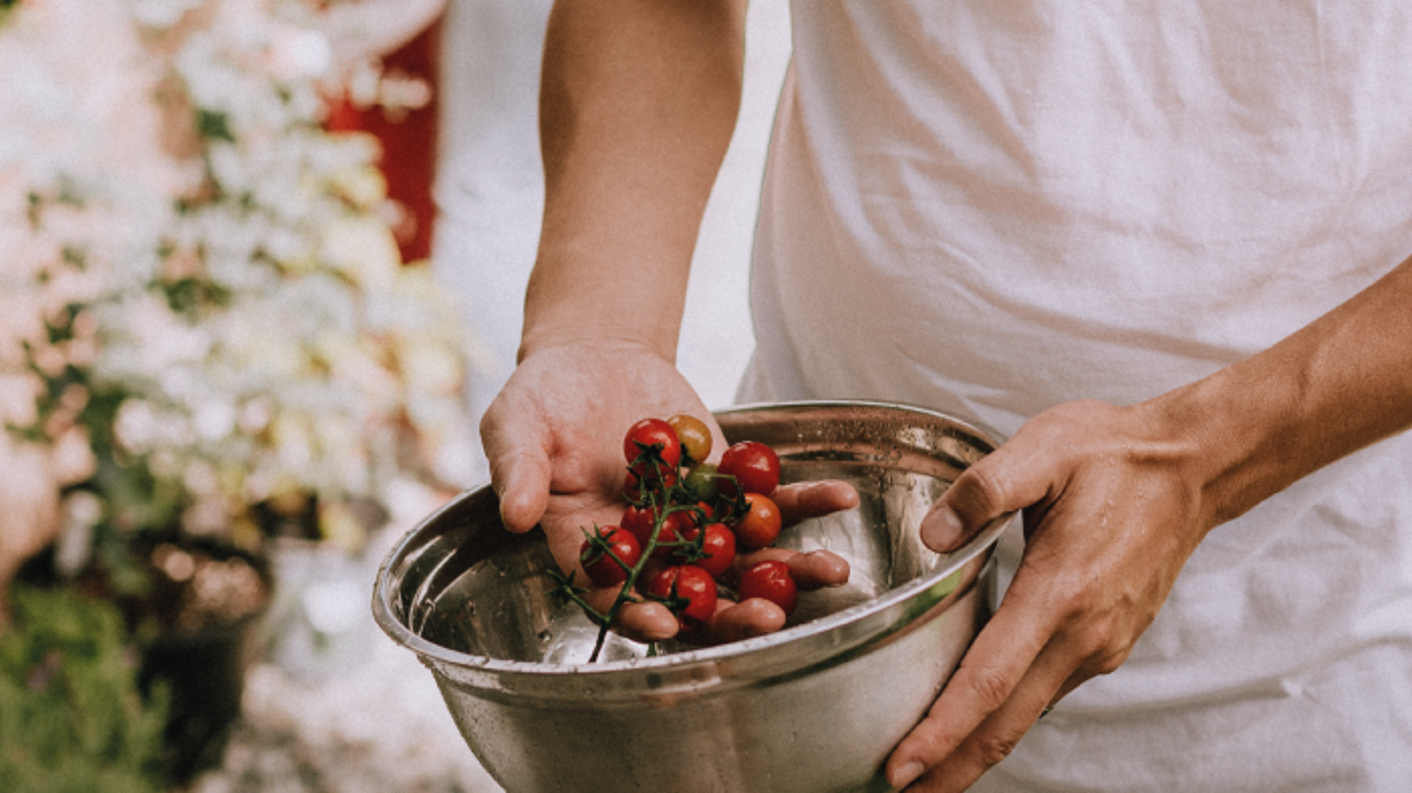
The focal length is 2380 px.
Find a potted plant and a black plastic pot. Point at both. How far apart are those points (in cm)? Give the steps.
Potted plant: pixel (230, 349), depth: about 216.9 cm
Black plastic pot: pixel (198, 691), depth: about 215.6 cm
Difference across the image: about 31.1 cm
Depth difference = 216.9 - 215.6 = 1.3 cm
Distance = sqrt(difference across the image^2 + depth difference^2) = sqrt(31.1^2 + 1.3^2) = 31.1 cm
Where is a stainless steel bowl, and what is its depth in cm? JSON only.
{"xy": [726, 701], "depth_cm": 85.7}
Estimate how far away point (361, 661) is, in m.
2.39
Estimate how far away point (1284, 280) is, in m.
0.99
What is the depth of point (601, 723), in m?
0.86
